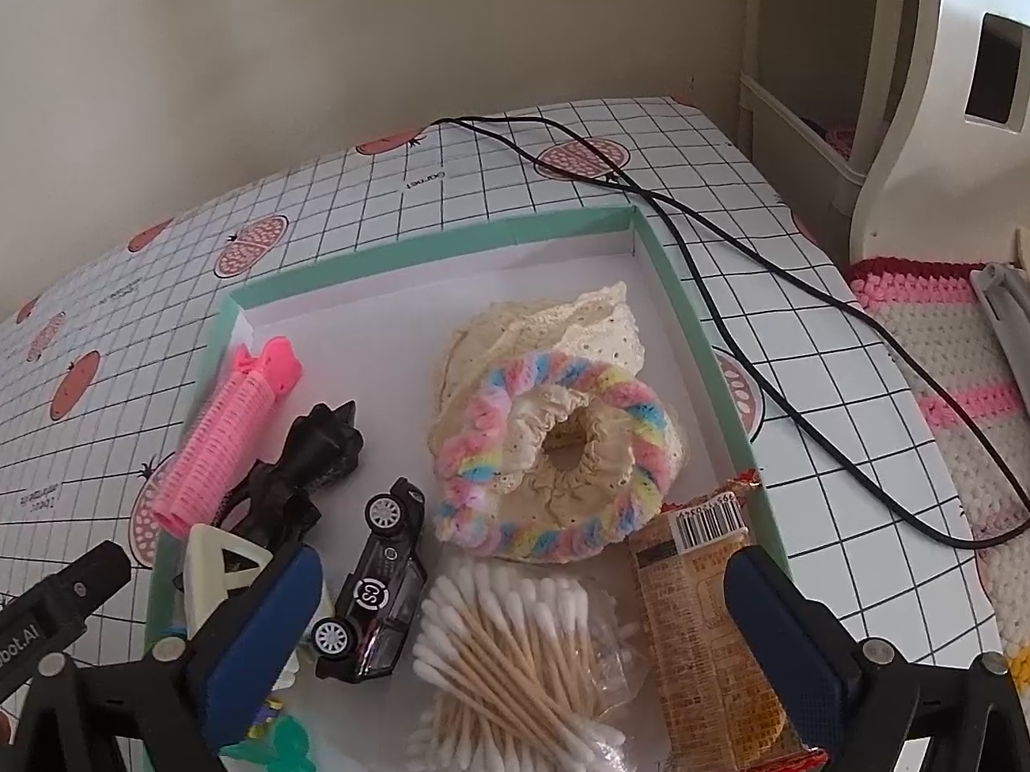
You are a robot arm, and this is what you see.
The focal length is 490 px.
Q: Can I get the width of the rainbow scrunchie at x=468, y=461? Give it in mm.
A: Just about 60mm.
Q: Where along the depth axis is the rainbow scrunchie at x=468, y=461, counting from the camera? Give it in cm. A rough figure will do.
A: Its depth is about 12cm.
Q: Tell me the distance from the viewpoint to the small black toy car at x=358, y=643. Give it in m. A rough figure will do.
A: Looks like 0.13m.
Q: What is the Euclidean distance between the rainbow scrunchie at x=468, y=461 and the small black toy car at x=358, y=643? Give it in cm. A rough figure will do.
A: About 7cm.
